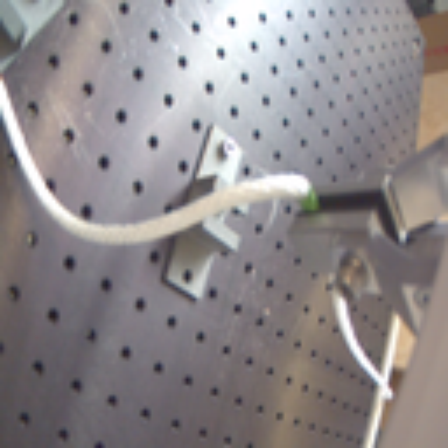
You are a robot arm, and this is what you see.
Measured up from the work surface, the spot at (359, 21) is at 0 millimetres.
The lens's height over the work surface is 211 millimetres.
